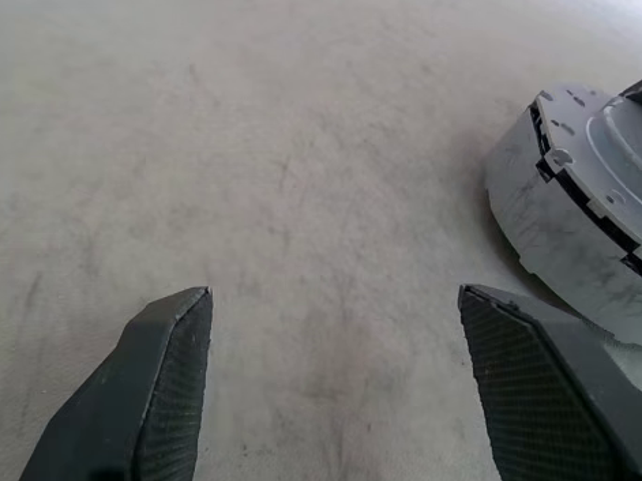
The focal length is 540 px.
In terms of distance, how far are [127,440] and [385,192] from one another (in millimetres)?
126

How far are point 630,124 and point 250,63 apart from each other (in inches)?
4.98

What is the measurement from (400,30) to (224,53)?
10.4 cm

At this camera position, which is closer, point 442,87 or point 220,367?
point 220,367

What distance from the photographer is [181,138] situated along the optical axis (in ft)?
0.497

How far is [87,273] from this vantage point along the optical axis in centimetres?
11.2

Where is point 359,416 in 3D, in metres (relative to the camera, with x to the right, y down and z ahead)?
(0.008, 0.039, 0.117)

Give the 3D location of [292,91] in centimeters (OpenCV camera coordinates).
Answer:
(-1.0, -5.2, 18.8)

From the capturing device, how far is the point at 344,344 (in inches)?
5.03

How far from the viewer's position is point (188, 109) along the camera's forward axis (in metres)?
0.161

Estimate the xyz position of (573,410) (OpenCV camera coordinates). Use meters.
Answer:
(0.031, 0.021, 0.067)

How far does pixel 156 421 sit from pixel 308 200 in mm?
98

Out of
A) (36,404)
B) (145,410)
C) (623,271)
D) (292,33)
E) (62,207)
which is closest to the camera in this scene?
(145,410)

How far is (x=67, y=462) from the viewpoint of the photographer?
2.25 inches

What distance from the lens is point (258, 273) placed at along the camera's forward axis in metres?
0.131

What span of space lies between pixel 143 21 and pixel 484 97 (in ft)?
0.486

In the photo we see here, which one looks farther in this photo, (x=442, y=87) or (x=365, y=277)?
(x=442, y=87)

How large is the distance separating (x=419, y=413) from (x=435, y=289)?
0.040 m

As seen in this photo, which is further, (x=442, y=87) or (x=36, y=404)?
(x=442, y=87)

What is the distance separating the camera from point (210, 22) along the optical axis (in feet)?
0.646

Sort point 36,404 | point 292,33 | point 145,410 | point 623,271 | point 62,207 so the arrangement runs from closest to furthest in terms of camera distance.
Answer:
point 145,410
point 36,404
point 62,207
point 623,271
point 292,33

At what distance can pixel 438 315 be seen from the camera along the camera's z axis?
5.79 inches

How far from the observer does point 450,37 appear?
0.898ft
